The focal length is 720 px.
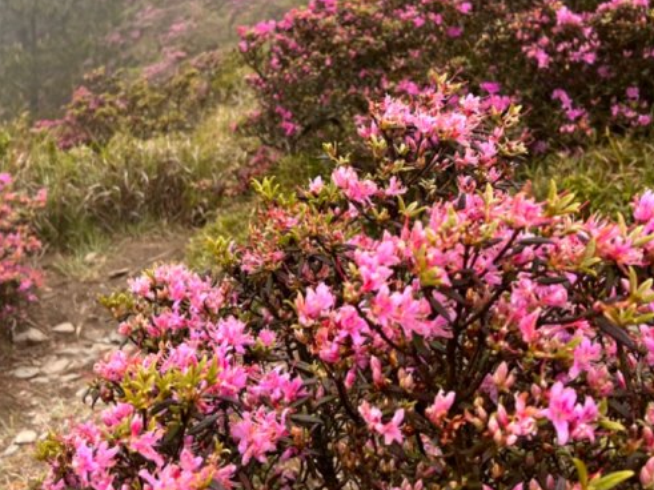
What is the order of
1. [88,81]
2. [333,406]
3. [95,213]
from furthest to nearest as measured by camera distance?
1. [88,81]
2. [95,213]
3. [333,406]

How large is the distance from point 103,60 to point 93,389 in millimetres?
15714

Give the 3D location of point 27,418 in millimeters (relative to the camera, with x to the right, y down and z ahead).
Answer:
(-1686, 965, 4137)

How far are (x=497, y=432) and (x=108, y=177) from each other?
544cm

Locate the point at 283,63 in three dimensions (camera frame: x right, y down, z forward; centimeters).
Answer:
(-36, -149, 578)

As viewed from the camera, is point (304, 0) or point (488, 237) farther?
point (304, 0)

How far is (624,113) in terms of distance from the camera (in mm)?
4552

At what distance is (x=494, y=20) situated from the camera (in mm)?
5148

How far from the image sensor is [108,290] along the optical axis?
17.2 ft

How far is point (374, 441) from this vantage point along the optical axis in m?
1.80

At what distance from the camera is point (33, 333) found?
4.90 meters

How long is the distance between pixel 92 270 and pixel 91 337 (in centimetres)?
78

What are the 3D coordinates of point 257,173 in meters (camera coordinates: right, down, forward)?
(-0.57, -0.60, 5.90)

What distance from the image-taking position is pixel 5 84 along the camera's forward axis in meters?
16.0

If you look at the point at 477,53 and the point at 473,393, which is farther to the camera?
the point at 477,53

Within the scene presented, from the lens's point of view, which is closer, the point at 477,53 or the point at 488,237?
the point at 488,237

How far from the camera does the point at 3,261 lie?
193 inches

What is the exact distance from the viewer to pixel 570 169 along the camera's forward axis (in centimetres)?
451

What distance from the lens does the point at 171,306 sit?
8.14 feet

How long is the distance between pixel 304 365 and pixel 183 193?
450cm

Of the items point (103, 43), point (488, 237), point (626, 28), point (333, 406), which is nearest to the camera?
point (488, 237)

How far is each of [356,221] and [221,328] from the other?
710 mm

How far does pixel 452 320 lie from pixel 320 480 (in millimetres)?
705
